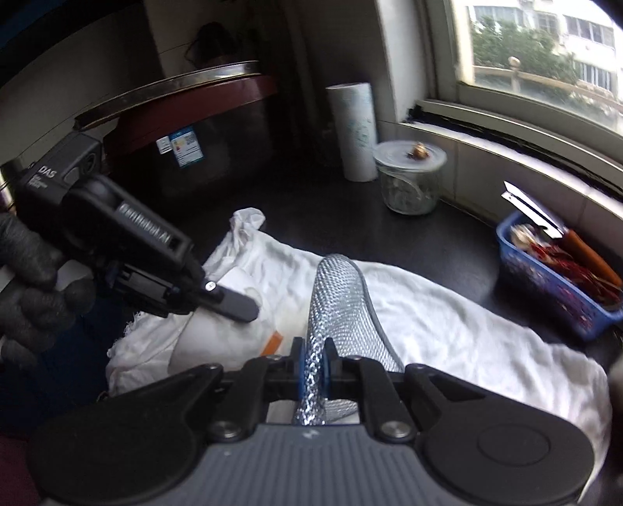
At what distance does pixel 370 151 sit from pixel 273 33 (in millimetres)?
411

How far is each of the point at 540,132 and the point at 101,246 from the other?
1.548 feet

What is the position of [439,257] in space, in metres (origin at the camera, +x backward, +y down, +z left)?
(-0.324, -0.021, -0.154)

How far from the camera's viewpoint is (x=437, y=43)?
340 millimetres

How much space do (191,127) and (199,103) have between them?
45 mm

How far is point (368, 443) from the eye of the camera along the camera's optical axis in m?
0.050

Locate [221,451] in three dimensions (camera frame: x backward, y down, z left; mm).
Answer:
(-47, 34, 17)

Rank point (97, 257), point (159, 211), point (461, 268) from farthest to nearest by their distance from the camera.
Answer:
point (159, 211), point (461, 268), point (97, 257)

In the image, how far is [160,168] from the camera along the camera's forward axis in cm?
44.0

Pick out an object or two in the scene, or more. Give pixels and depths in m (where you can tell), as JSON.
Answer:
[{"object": "paper roll", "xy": [352, 129], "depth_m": 0.441}, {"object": "silver mesh scouring cloth", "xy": [343, 308]}, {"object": "bowl", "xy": [218, 343], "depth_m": 0.197}, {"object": "black counter", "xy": [312, 210], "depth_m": 0.455}, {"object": "lidded glass jar", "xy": [409, 179]}, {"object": "blue basket", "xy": [557, 280], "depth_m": 0.196}]

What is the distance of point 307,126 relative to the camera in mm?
570

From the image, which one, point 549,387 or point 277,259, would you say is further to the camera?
point 277,259

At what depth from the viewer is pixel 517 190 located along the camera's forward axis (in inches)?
11.03

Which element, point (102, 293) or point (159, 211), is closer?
point (102, 293)

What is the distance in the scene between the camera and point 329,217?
430mm

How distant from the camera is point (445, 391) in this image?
74mm

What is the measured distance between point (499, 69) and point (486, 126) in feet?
0.380

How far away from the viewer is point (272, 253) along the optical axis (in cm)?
38.5
